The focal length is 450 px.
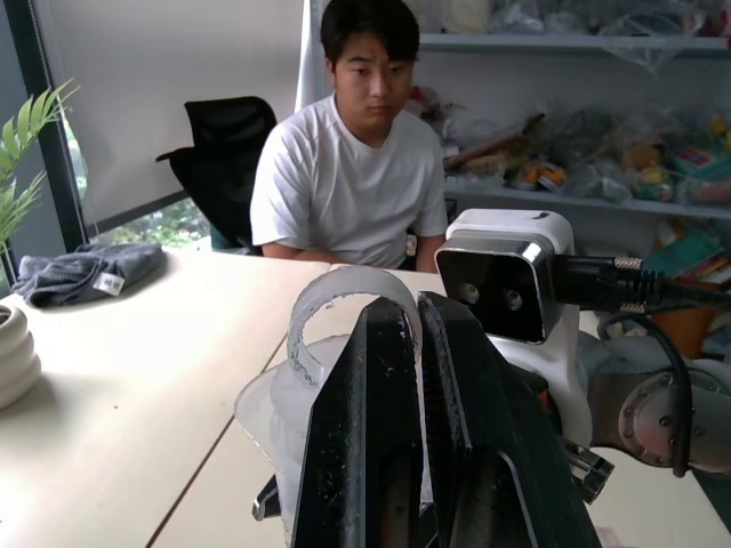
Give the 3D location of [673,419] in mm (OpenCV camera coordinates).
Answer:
(158, 73, 228)

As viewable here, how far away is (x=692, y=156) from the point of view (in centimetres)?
134.2

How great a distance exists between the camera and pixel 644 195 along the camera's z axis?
4.518ft

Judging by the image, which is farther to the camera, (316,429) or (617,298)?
(617,298)

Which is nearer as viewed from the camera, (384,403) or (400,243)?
(384,403)

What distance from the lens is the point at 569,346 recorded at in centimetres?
17.9

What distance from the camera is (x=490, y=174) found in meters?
1.511

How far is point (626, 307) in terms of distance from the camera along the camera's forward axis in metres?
0.152

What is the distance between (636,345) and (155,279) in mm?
648

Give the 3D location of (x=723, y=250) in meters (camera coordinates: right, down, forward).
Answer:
(1.044, -0.077, 1.294)

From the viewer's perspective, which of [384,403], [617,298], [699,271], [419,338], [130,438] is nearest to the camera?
[384,403]

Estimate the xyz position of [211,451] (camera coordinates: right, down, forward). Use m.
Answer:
(-0.129, 0.148, 0.379)

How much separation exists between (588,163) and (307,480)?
1.588m

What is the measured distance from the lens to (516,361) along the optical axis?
194mm

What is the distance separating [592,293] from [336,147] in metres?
0.873

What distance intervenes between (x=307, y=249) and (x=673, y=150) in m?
1.199

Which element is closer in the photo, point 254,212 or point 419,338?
point 419,338

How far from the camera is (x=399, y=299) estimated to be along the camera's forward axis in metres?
0.091

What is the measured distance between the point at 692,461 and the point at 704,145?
1.495 meters

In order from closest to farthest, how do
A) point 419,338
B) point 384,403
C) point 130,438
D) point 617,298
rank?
point 384,403 < point 419,338 < point 617,298 < point 130,438

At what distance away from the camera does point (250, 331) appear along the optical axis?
1.821ft

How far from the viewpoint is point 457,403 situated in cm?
6.5

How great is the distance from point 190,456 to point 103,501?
0.067 meters
